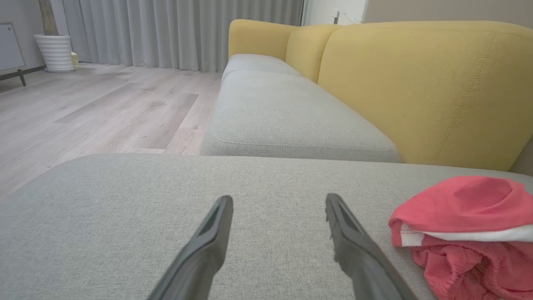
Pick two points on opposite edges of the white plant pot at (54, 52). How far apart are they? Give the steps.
Real size ≈ 28.9 cm
Endpoints: (42, 54), (71, 50)
Size in pixels = sqrt((71 - 42)^2 + (54 - 50)^2) = 29 px
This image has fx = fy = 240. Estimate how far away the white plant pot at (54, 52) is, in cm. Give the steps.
Distance from the camera = focal length * real size / size in pixels = 240 * 28.9 / 29 = 239.2 cm
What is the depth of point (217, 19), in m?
3.132
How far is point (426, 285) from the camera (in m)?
0.221
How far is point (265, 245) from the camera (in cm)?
24.6
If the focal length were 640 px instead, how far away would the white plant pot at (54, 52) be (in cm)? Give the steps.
Distance from the camera = focal length * real size / size in pixels = 640 * 28.9 / 29 = 637.8 cm
